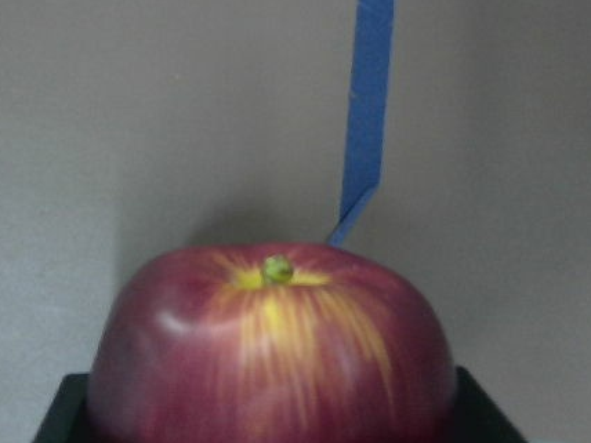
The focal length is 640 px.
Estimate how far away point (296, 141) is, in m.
0.173
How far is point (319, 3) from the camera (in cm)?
17.2
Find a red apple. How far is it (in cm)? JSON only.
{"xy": [258, 367], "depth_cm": 13.1}
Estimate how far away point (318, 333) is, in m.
0.137
